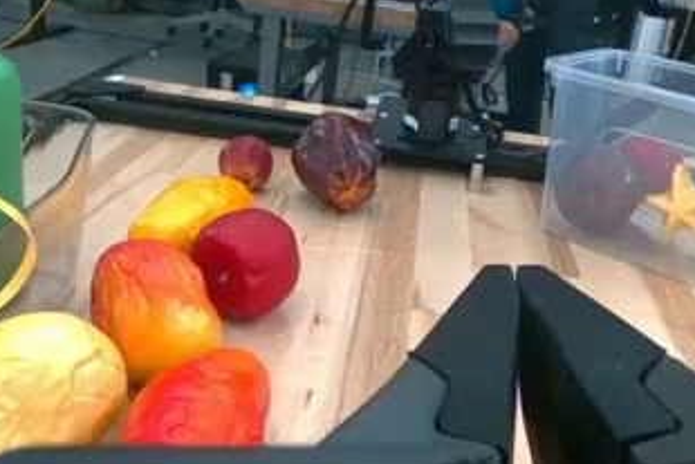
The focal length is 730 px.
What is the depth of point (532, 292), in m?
0.10
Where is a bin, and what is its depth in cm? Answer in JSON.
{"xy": [662, 122], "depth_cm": 56.0}
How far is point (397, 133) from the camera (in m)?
0.78
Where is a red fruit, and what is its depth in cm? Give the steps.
Pixel: (243, 249)
Edge pixels: (229, 213), (271, 310)
Apparent size = sqrt((271 - 229)^2 + (310 - 213)^2) = 106 px
True size: about 6.4 cm
Depth = focal length * true size / apparent size = 730 * 6.4 / 106 = 44.1 cm
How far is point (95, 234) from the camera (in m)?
0.52
